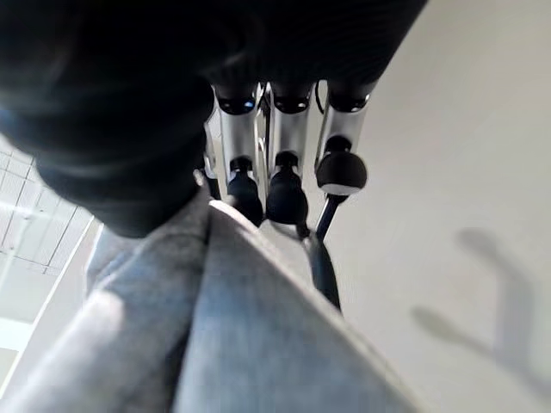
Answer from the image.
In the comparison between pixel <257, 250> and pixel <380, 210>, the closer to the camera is pixel <257, 250>.
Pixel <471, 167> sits forty-six centimetres from the camera.
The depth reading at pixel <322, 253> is sixteen centimetres.
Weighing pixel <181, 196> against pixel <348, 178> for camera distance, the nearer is pixel <181, 196>.
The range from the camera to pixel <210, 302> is six centimetres.
